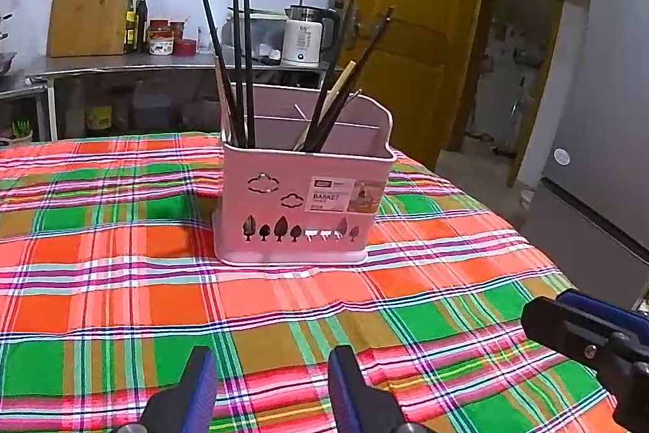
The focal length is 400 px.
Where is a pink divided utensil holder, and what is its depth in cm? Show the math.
Location: (288, 208)
Edges: (222, 172), (385, 187)
Size in pixels = sqrt((385 - 222)**2 + (187 - 172)**2) = 164 px
True size ~ 14.0 cm
Depth = focal length * true size / size in pixels = 400 * 14.0 / 164 = 34.1 cm
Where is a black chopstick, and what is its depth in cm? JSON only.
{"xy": [227, 90], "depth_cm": 30.9}
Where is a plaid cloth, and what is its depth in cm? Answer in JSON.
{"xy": [60, 285], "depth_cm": 29.7}
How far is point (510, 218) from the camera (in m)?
2.32
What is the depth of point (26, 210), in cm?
37.5
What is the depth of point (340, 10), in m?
1.65
